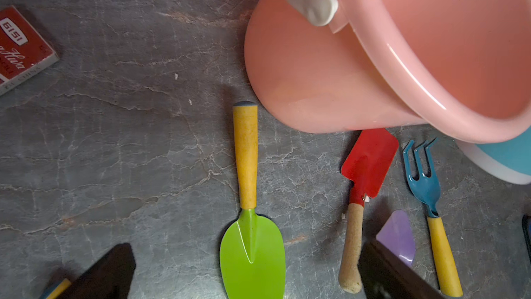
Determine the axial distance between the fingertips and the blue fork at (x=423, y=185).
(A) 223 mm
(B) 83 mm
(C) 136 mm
(A) 223 mm

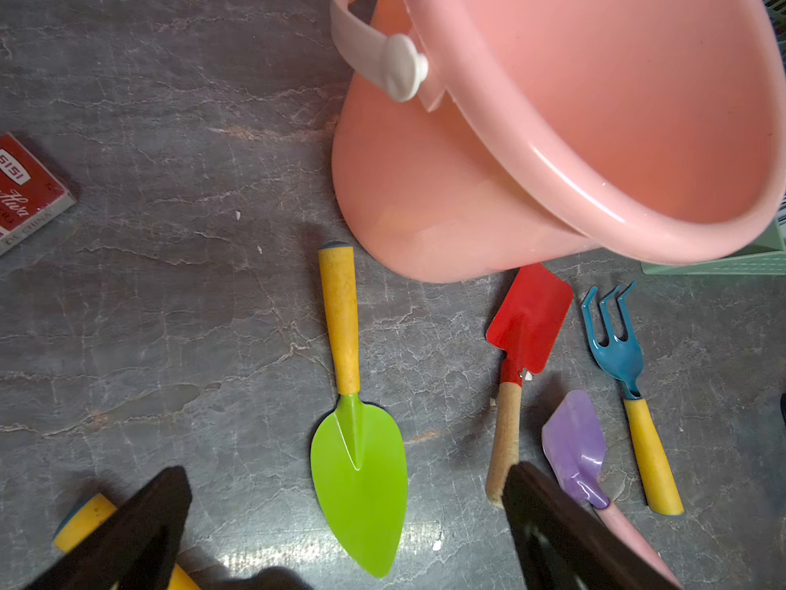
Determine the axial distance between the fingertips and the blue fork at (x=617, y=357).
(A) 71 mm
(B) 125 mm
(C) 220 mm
(C) 220 mm

